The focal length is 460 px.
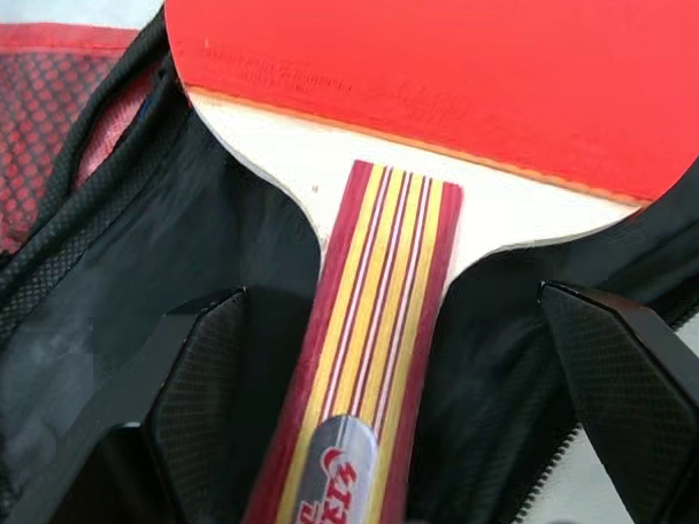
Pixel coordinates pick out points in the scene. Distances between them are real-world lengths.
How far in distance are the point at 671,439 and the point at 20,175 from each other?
14.4cm

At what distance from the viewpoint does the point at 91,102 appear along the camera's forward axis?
0.386 feet

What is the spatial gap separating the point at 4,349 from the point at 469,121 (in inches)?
4.71

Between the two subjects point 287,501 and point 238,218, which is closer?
point 287,501

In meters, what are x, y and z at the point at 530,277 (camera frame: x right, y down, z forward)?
(0.047, 0.004, 0.118)

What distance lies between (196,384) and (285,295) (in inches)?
1.69

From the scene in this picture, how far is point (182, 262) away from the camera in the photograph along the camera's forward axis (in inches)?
4.29

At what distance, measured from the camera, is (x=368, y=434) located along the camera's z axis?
7.9cm

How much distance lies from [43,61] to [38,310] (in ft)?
0.238

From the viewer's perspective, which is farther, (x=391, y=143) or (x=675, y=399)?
(x=391, y=143)

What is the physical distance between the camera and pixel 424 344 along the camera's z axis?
90 millimetres

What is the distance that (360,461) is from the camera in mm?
75

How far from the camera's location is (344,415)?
78 millimetres

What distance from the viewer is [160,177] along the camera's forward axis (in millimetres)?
117

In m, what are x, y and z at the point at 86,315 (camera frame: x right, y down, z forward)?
(-0.060, 0.012, 0.103)

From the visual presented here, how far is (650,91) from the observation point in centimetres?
11.1

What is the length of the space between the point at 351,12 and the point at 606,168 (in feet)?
0.241

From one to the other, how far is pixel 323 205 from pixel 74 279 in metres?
0.062

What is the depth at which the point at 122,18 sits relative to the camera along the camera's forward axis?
133 millimetres

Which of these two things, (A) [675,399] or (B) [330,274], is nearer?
(A) [675,399]

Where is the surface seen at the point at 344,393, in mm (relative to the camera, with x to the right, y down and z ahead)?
(-1, 24, 81)
